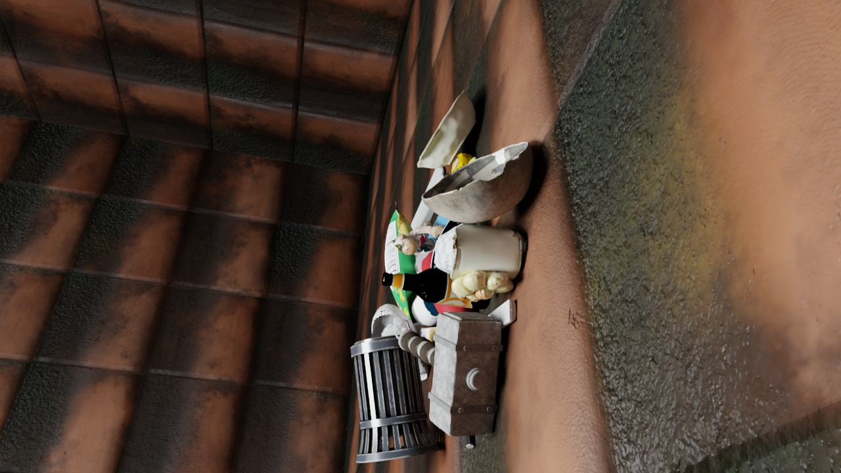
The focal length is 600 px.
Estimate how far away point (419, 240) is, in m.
1.245
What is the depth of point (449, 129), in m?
1.257
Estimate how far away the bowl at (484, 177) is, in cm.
90.8
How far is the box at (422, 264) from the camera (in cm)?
128.0
